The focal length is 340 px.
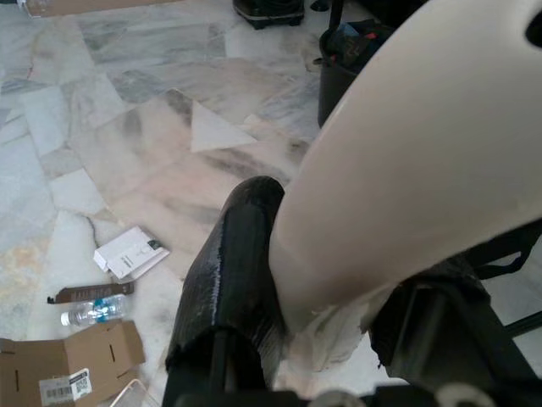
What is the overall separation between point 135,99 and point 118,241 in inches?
23.41

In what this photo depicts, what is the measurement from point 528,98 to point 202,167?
3.359ft

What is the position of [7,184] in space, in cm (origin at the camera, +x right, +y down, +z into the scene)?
(-76.6, -3.7, 98.5)

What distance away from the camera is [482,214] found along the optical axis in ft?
0.224

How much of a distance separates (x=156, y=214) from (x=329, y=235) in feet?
2.990

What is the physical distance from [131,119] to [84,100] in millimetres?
214

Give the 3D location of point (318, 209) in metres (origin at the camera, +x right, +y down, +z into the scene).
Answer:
(0.012, 0.003, 0.090)

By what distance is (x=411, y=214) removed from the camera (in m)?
0.074

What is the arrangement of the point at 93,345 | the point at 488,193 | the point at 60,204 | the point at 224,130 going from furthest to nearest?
the point at 224,130 > the point at 60,204 > the point at 93,345 > the point at 488,193

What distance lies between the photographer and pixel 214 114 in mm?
1189

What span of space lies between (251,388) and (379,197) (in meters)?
0.065

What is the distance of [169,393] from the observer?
8.9cm

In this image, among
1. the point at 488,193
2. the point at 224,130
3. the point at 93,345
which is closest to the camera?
the point at 488,193

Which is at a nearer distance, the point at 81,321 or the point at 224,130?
the point at 81,321

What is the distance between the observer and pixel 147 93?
124.4 cm

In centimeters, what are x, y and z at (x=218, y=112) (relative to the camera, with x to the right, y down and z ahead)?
(-18.8, -29.9, 119.8)

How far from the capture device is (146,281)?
0.826m

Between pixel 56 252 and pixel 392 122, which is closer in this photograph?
pixel 392 122

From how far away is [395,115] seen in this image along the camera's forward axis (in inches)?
2.64

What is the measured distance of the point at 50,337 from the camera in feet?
2.442

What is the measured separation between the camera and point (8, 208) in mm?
938

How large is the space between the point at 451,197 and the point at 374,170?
16mm

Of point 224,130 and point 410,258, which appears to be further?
point 224,130
